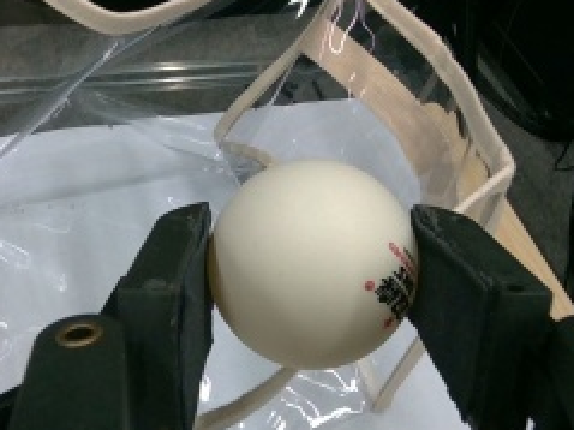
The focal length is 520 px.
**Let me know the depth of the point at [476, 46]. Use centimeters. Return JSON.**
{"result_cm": 144.6}

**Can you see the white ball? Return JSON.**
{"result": true}

